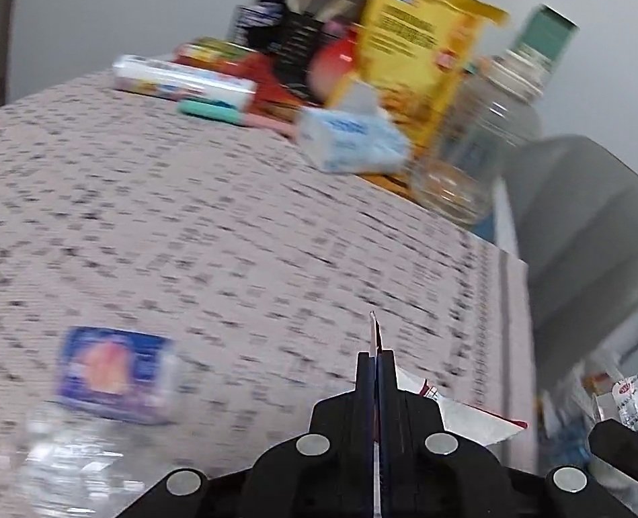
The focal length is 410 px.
Of the spot at pixel (x=93, y=311) and the spot at pixel (x=275, y=186), the camera is closer to the spot at pixel (x=93, y=311).
Straight-line distance, the spot at pixel (x=74, y=170) to the spot at pixel (x=391, y=12): 0.501 metres.
The estimated depth of the spot at pixel (x=74, y=170) from the camera is 0.354 metres.
In this image, the spot at pixel (x=288, y=39) is behind the spot at pixel (x=292, y=489) by roughly 0.677 metres.
The range from the camera to the spot at pixel (x=391, y=12) is 0.556 metres.
Measured point to point, the spot at pixel (x=93, y=311) and the spot at pixel (x=288, y=39) are 0.683 metres apart.
